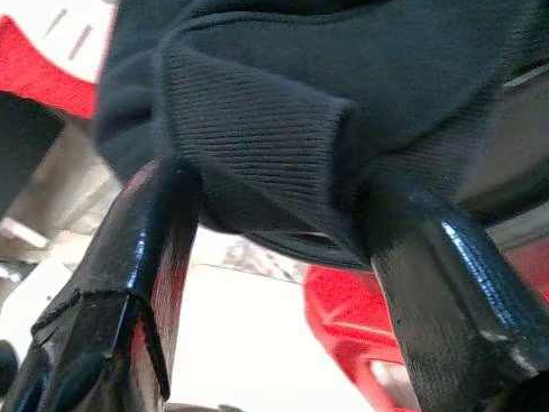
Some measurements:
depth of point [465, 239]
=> 68 millimeters
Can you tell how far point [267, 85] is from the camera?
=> 103 millimeters
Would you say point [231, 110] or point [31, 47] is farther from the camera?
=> Point [31, 47]
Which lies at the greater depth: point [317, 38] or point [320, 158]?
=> Point [317, 38]
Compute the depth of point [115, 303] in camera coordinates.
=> 60 millimeters
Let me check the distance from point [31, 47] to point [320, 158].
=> 934 millimeters
